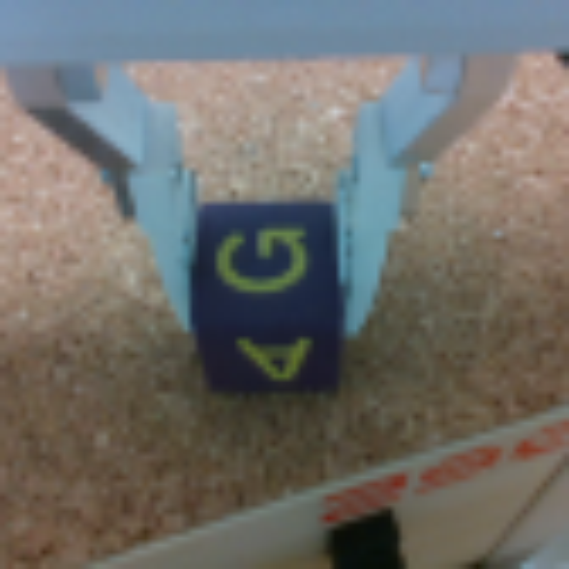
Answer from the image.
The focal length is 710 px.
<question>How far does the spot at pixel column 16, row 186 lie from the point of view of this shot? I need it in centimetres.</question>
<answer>Approx. 23.0 centimetres</answer>
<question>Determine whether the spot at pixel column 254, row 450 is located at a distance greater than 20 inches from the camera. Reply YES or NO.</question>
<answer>NO</answer>
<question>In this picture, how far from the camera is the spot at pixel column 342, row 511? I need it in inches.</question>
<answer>Approx. 7.7 inches</answer>
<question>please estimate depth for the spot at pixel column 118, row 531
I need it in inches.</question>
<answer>Approx. 6.7 inches</answer>
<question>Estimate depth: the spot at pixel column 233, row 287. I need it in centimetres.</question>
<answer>Approx. 17.0 centimetres</answer>
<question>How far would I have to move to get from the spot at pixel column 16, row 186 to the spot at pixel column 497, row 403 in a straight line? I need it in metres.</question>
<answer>Approx. 0.160 metres</answer>
